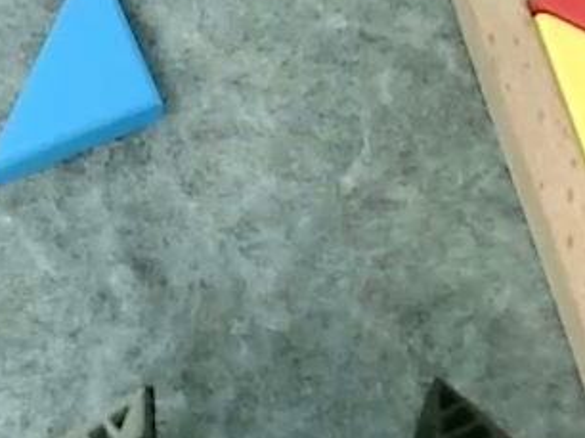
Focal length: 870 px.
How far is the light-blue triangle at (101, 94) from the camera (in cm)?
15.7
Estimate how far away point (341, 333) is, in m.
0.146
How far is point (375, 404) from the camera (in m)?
0.144
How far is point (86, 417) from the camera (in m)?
0.146
